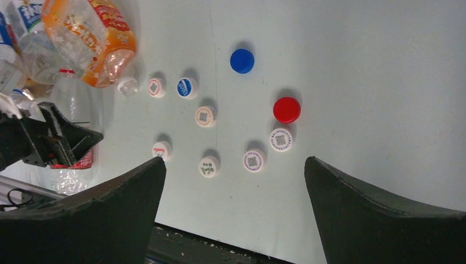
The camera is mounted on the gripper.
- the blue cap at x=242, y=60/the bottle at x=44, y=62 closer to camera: The blue cap
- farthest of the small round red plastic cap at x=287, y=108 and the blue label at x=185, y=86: The blue label
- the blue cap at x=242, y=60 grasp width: 0.030 metres
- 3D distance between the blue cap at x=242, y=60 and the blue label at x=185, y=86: 0.088 metres
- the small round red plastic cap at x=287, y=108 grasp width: 0.031 metres
